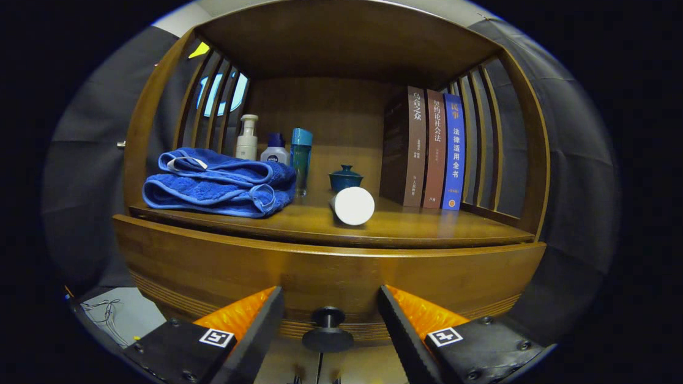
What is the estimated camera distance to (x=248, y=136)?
35.9cm

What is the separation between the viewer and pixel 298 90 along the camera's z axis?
0.47 meters

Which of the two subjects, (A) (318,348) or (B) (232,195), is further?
(B) (232,195)

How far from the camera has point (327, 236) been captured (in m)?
0.15

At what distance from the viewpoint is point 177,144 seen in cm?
23.7

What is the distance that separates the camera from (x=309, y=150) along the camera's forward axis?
362 mm

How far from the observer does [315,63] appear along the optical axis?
39.2 cm

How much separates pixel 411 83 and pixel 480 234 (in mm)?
490

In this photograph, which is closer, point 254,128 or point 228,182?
point 228,182

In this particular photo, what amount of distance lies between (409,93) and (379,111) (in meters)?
0.17

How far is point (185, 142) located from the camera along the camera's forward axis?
10.31 inches

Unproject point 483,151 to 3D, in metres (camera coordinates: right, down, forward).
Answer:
(0.260, -0.093, 0.293)

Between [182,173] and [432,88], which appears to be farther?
[432,88]

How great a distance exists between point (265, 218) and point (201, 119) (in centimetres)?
29.2

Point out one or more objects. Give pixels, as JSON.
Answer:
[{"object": "drawer knob", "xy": [327, 330]}]

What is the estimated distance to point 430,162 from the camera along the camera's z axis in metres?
0.33

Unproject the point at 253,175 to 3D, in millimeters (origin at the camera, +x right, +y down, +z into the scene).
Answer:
(-97, -23, 206)

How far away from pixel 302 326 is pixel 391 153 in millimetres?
388
